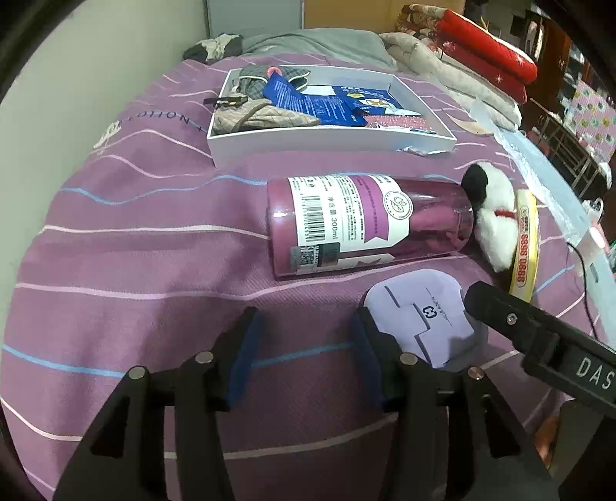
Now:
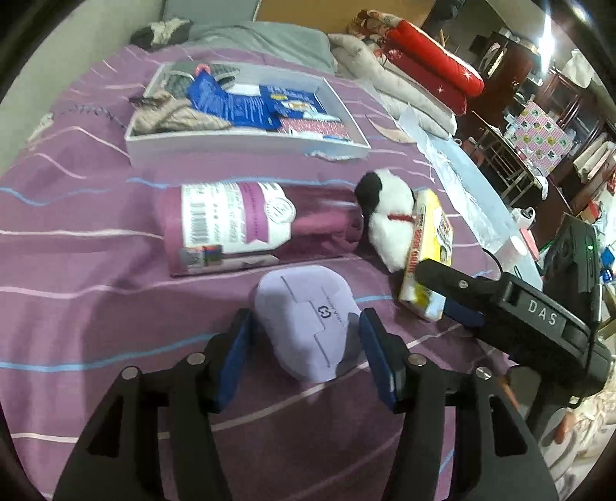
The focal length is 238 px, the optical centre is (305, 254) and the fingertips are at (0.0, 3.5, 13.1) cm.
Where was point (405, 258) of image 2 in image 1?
[511, 258]
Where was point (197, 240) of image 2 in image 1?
[312, 238]
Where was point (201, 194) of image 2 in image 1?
[312, 187]
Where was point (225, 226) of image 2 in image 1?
[343, 221]
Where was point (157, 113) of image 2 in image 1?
[238, 112]
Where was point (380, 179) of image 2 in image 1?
[485, 172]
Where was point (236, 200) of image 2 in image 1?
[351, 193]
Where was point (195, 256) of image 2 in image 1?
[309, 255]
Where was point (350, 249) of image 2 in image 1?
[460, 246]
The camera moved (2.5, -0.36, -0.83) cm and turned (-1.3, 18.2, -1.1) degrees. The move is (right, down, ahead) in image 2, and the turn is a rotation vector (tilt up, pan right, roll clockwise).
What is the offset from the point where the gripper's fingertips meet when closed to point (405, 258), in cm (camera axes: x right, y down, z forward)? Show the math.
Match in image 1: (511, 258)
Lens distortion: too large to triangulate
Depth by eye ≈ 16.7 cm
Right of the camera ≈ 7.5 cm
Down from the camera ≈ 0.3 cm
Offset = (right, down, depth) - fingertips = (7.5, 0.3, 16.7) - (0.0, 3.5, 13.1) = (7.5, -3.2, 3.6) cm
Would the fingertips close on that exact spot? no
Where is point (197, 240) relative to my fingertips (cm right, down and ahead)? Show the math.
Match in image 1: (312, 238)
Lens distortion: too large to triangulate
Depth by eye ≈ 11.4 cm
Right of the camera ≈ -5.6 cm
Down from the camera ≈ -0.7 cm
Offset = (right, down, depth) - fingertips = (-5.6, -0.7, 11.4) - (0.0, 3.5, 13.1) = (-5.6, -4.2, -1.7) cm
Would the fingertips close on that exact spot? no
